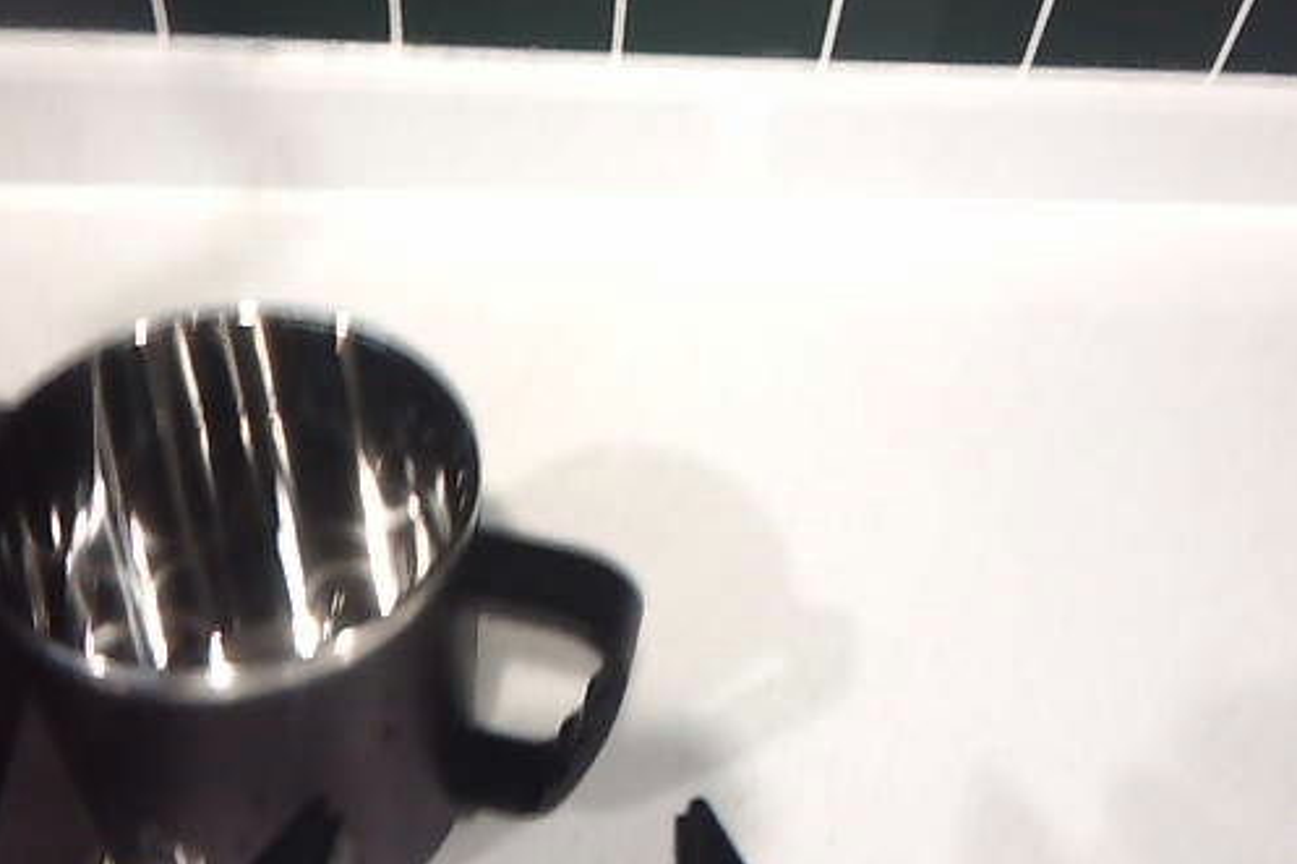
The z-distance from the camera to the mug located at [236, 557] is 251 mm.
The estimated length of the mug located at [236, 557] is 126 mm.
The estimated width of the mug located at [236, 557] is 78 mm.
